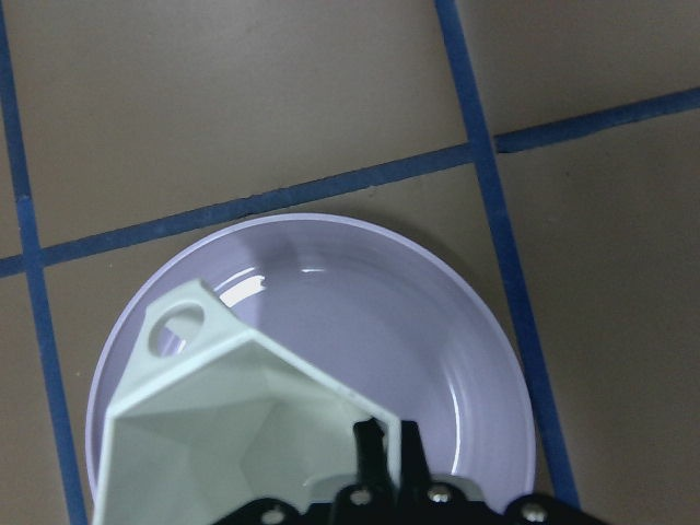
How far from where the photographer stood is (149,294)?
23.4 centimetres

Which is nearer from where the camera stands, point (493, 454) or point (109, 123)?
point (493, 454)

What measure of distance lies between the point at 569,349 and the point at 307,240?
131mm

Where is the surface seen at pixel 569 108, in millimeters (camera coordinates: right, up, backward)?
(102, 72, -239)

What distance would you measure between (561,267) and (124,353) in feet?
0.69

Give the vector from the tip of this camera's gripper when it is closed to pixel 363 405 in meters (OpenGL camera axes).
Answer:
(-0.009, 0.013, -0.001)

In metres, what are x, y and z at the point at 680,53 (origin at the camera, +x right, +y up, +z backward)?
(0.152, 0.097, -0.235)

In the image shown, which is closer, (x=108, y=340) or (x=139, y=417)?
(x=139, y=417)

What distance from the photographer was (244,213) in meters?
0.26

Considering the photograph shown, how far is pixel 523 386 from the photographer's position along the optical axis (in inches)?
8.42

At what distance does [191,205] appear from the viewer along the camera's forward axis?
0.26m

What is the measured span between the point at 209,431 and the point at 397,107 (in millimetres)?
169

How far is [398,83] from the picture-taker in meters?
0.25

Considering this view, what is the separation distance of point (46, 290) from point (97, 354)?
0.04 metres

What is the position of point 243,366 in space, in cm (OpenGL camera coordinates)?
(-4.1, -3.9, -18.7)

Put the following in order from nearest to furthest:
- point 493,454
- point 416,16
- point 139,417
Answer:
point 139,417
point 493,454
point 416,16

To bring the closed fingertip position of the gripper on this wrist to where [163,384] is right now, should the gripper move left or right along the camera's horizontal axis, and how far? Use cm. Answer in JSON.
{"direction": "left", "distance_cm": 7.9}

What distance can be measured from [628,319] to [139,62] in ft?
0.90

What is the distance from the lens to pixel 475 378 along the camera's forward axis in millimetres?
227

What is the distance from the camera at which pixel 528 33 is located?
0.24 m

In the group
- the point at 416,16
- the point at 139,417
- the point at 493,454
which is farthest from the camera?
the point at 416,16

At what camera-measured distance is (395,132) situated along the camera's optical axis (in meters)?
0.25

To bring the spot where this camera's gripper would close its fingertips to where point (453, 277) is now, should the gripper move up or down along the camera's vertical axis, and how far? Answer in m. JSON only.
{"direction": "up", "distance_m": 0.052}

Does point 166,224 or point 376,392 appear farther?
point 166,224

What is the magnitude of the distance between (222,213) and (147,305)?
58 millimetres

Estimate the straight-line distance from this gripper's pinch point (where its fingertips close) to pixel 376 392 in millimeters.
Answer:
78

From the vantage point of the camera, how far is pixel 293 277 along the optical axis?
0.24 metres
